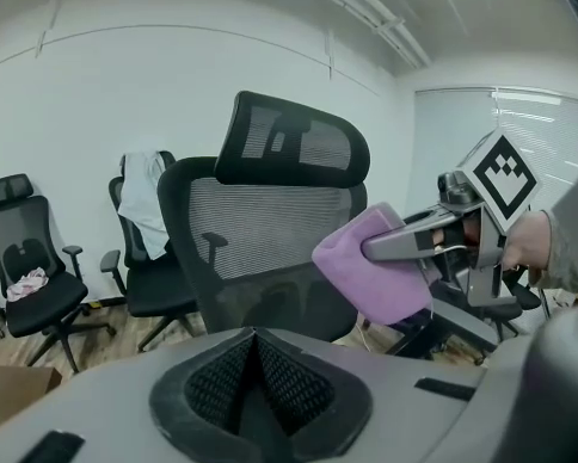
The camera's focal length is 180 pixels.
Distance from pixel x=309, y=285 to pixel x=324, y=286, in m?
That's roughly 0.048 m.
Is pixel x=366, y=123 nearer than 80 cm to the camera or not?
no
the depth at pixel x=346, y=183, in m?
Estimated at 0.440 m.
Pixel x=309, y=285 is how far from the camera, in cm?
Pixel x=309, y=285 sits about 41.6 cm away.
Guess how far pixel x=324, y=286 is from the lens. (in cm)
44.2 cm, roughly.
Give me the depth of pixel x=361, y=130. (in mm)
Around 1883 mm.
